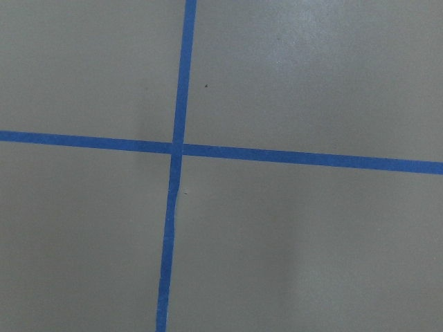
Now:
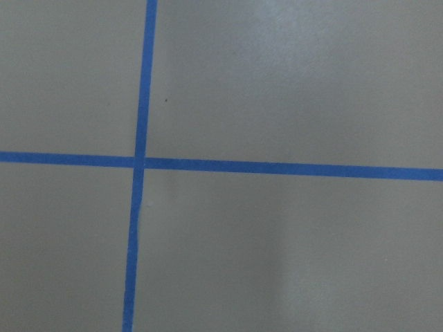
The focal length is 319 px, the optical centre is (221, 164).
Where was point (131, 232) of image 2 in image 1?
[167, 220]
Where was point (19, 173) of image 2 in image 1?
[55, 157]
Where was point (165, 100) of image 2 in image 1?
[205, 86]
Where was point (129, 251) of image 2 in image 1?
[165, 238]
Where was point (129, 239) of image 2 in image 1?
[165, 226]
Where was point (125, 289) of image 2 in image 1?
[160, 277]
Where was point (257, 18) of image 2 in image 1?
out of view
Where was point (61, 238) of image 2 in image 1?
[96, 223]
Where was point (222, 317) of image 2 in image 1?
[259, 308]
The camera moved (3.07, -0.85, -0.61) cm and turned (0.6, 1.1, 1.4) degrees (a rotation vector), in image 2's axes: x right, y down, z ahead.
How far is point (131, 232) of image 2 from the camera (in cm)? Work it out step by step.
Same point in image 1: (167, 220)
Lens distortion: small
With the camera's turn undone = (167, 220) rotated by (-0.6, -1.1, -1.4) degrees = (162, 225)
Parallax in x = 162 − 131 = 31 px
Pixels from centre = 162 − 221 = -59 px
Depth = (focal length × move right − pixels from centre × move ahead) ÷ parallax = (319 × 3.07 − (-59) × (-0.61)) ÷ 31 = (979.33 − 35.99) ÷ 31 = 943.34 ÷ 31 = 30.4 cm
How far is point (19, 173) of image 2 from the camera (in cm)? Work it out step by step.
Same point in image 1: (55, 157)
Lens distortion: small
With the camera's turn undone = (55, 157) rotated by (-0.6, -1.1, -1.4) degrees = (47, 164)
Parallax in x = 47 − 19 = 28 px
Pixels from centre = 47 − 221 = -174 px
Depth = (focal length × move right − pixels from centre × move ahead) ÷ parallax = (319 × 3.07 − (-174) × (-0.61)) ÷ 28 = (979.33 − 106.14) ÷ 28 = 873.19 ÷ 28 = 31.2 cm
